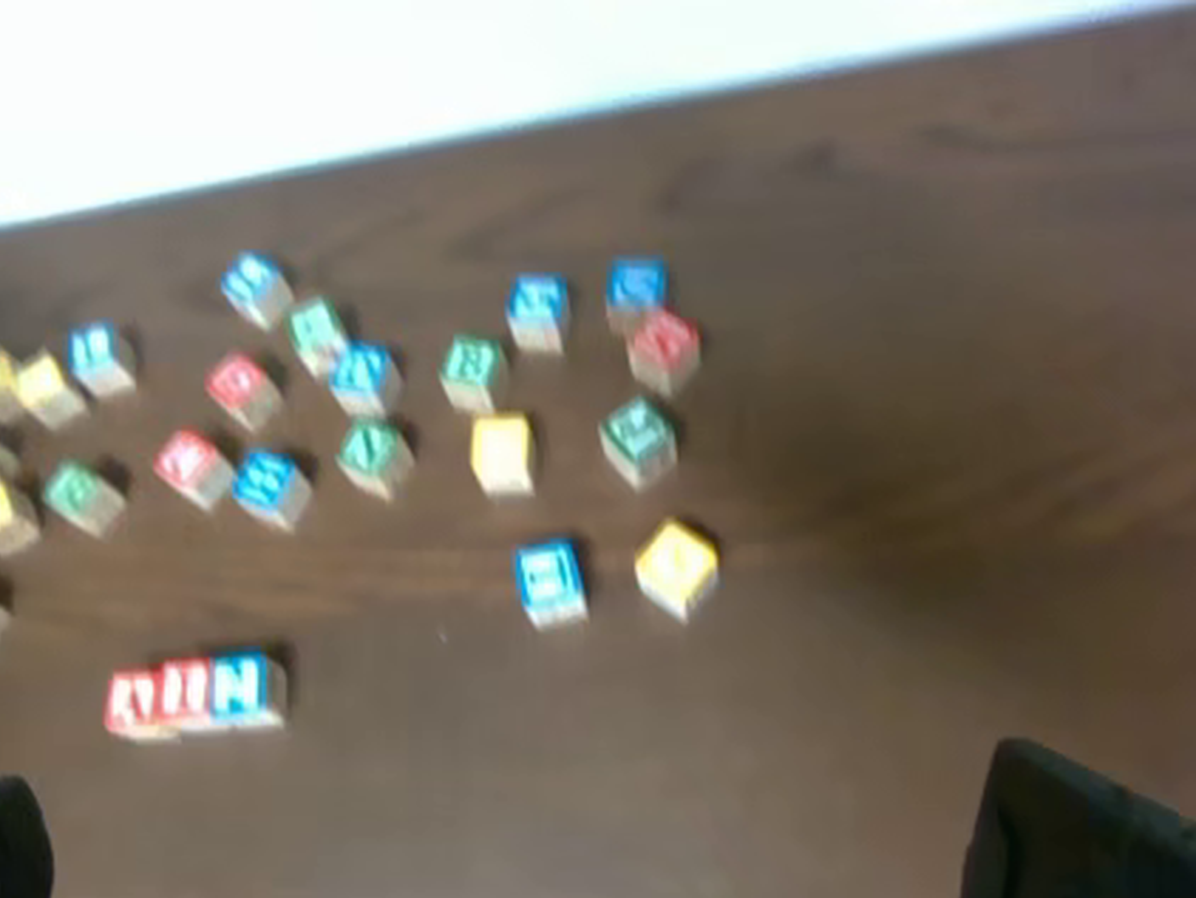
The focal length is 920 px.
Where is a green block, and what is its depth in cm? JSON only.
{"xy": [641, 434], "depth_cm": 49.2}
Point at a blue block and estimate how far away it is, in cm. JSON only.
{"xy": [641, 279], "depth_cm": 53.3}
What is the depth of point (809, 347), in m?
0.527
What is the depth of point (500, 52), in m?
0.603
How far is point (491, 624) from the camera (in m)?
0.497
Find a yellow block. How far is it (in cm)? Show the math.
Location: (678, 562)
Endpoints: (653, 597), (698, 536)
Apparent size = √((698 − 653)² + (597 − 536)²) = 76 px
True size ≈ 3.8 cm
Depth = focal length × true size ÷ apparent size = 920 × 3.8 ÷ 76 = 46.0 cm
